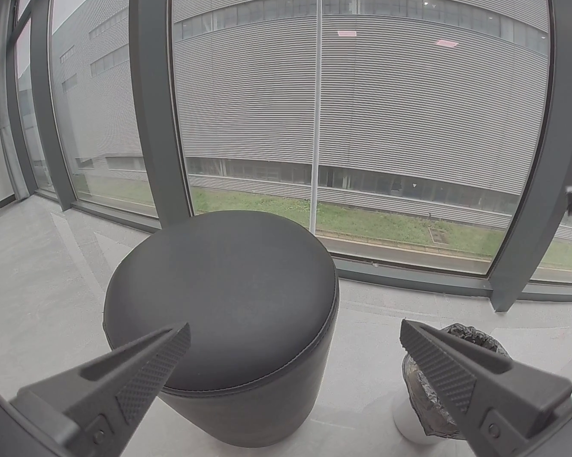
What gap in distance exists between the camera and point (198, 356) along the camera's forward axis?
180mm

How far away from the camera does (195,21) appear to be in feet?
1.890

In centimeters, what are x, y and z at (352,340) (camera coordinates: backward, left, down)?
(-63.2, -20.1, 34.8)

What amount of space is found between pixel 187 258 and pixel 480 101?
843mm

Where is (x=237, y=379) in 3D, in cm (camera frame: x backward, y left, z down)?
(-16.7, 4.2, 12.9)

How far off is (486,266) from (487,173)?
395 mm

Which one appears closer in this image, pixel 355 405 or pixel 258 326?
pixel 258 326

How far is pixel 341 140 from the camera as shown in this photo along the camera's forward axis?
2.228 feet

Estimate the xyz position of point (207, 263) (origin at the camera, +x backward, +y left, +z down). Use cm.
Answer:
(-27.5, 10.0, 4.5)

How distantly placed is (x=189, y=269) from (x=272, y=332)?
5.31 inches

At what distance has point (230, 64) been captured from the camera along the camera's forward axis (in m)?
0.637

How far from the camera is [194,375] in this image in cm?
16.7

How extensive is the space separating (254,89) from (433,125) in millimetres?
593

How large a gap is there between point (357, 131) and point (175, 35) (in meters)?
0.789

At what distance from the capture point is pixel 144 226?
43.33 inches

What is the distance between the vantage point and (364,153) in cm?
67.6

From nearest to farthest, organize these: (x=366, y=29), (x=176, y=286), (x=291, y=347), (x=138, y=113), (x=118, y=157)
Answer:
(x=291, y=347), (x=176, y=286), (x=366, y=29), (x=138, y=113), (x=118, y=157)

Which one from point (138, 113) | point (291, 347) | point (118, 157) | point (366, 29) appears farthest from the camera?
point (118, 157)

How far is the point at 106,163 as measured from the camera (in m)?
1.090

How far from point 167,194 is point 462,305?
1.264 meters

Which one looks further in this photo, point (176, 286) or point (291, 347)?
point (176, 286)

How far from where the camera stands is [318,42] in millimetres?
529

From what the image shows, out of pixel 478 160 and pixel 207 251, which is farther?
pixel 478 160
